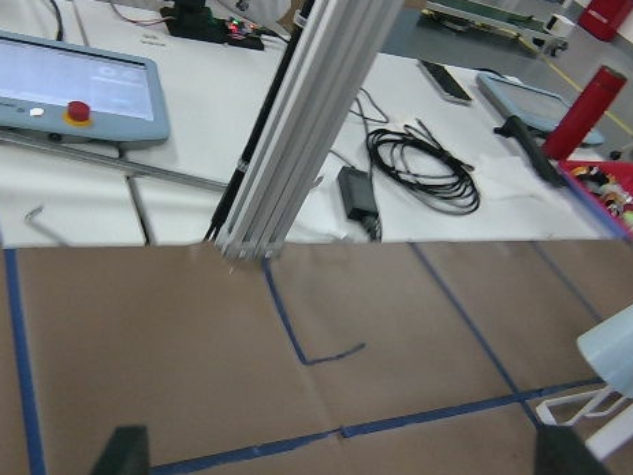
Estimate the distance between the camera and the spot at pixel column 528, row 215. Roughly is fine. 119 cm
Estimate the distance between the camera and the spot at pixel column 306, row 185. Roughly is fine. 63 cm
Estimate the distance between the camera and the spot at pixel column 462, row 214. Roughly is fine. 109 cm
Estimate the distance between the camera and the spot at pixel column 171, row 81. Roughly is fine. 103 cm
Estimate the distance between the camera and the spot at pixel column 294, row 467. Roughly is fine. 54 cm
Estimate the distance between the camera and the spot at pixel column 107, row 127. Roughly is fine. 82 cm
Please determine how far apart the spot at pixel column 294, row 467 and the spot at pixel column 528, row 215 are. Roughly is fine. 81 cm
